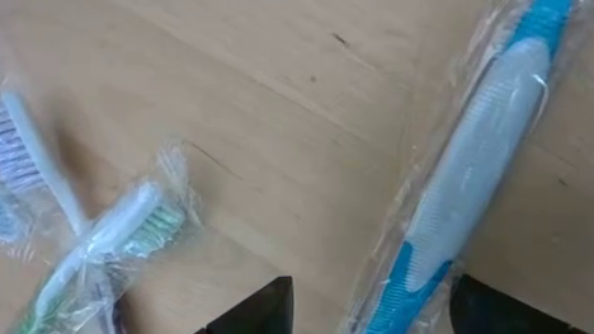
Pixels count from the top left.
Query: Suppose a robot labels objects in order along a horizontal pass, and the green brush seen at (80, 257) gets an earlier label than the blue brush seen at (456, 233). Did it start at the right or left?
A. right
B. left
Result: B.
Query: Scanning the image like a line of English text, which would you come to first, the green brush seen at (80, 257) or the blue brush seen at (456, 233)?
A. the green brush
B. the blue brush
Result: A.
